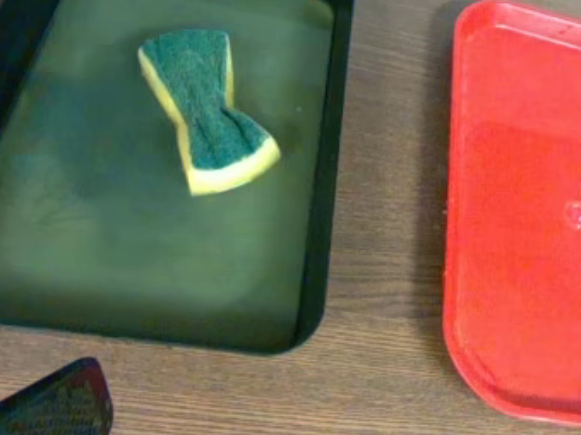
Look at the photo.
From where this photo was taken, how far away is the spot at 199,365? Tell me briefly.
The distance between the lens and the spot at 199,365 is 11.4 inches.
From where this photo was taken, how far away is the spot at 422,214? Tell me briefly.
The distance between the lens and the spot at 422,214 is 13.3 inches.
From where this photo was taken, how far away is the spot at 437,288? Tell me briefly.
The distance between the lens and the spot at 437,288 is 12.5 inches.
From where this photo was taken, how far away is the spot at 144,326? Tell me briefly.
The distance between the lens and the spot at 144,326 is 11.5 inches.
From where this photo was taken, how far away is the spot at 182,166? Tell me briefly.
The distance between the lens and the spot at 182,166 is 13.0 inches.
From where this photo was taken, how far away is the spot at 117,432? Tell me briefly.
The distance between the lens and the spot at 117,432 is 10.8 inches.
